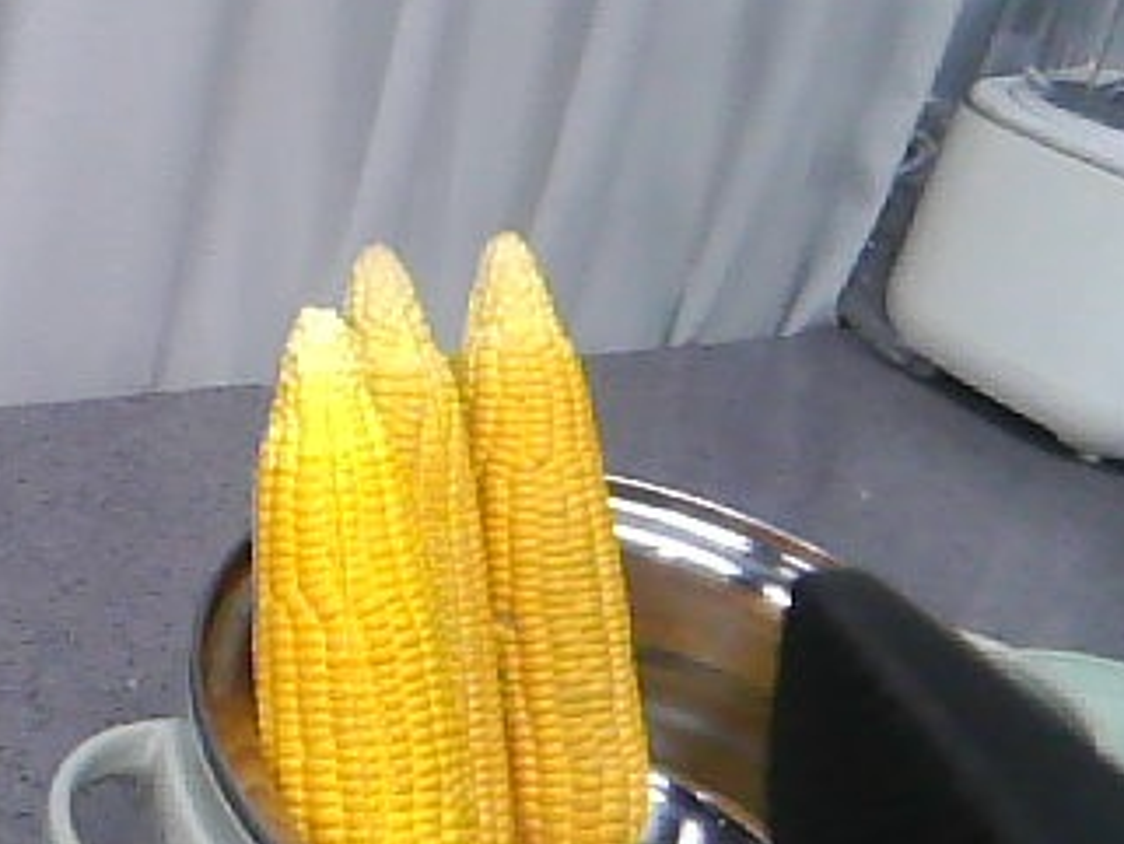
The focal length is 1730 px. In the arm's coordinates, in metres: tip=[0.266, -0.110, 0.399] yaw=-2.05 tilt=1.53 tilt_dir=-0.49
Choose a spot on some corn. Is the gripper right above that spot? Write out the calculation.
Corn: at (533, 432)
Going straight down, the gripper lands: below the picture
Offset right in the picture ≈ 0.083 m
Offset up in the picture ≈ 0.332 m
Picture right, in the arm's axes = (cos(yaw), sin(yaw)) = (cos(-2.05), sin(-2.05)) = (-0.461, -0.887)
Picture up, in the arm's axes = (-sin(yaw), cos(yaw)) = (0.887, -0.461)
Move = offset right × picture right + offset up × picture up = 0.083 × (-0.461, -0.887) + 0.332 × (0.887, -0.461) = (0.256, -0.227) m
Goal = tip + move = (0.266, -0.110) + (0.256, -0.227) = (0.522, -0.337) m
Distance to move = √(0.256² + (-0.227)²) = 0.342 m
Lined up (within 0.02 m)? 0.342 ≥ 0.02, so no
